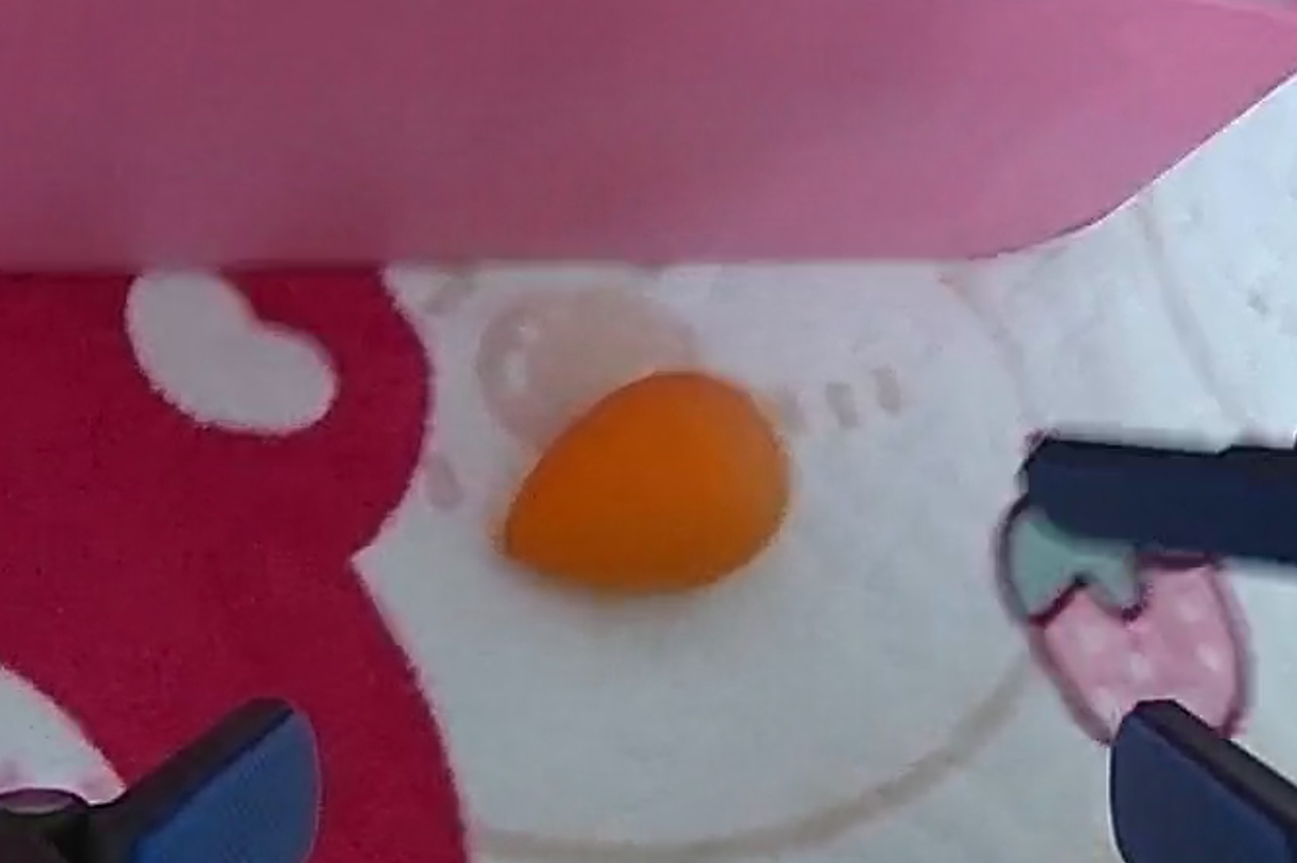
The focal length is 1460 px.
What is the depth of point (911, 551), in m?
0.303
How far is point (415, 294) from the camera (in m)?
0.281
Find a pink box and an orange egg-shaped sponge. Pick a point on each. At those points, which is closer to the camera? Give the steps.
Pink box: at (22, 65), depth ≈ 18.8 cm
Orange egg-shaped sponge: at (660, 494), depth ≈ 25.6 cm
Depths: 18.8 < 25.6
Closer: pink box
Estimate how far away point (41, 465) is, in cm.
23.2
